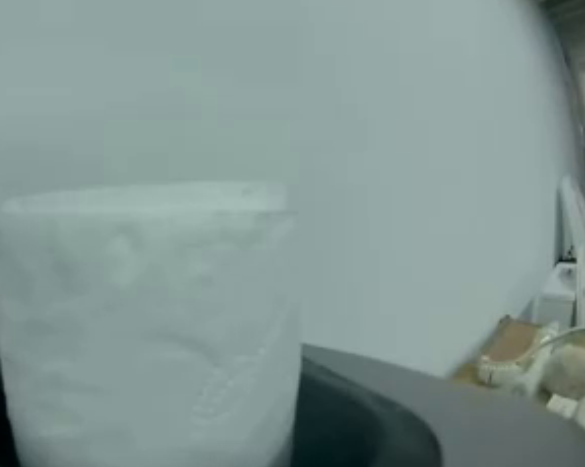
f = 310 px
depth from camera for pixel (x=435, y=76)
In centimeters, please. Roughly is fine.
69

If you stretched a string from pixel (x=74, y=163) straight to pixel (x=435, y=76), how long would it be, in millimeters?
771

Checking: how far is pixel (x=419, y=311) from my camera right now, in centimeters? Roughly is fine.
66

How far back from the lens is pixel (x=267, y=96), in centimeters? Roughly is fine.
40

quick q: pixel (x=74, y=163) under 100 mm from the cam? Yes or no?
No

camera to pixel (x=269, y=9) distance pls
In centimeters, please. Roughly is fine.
40

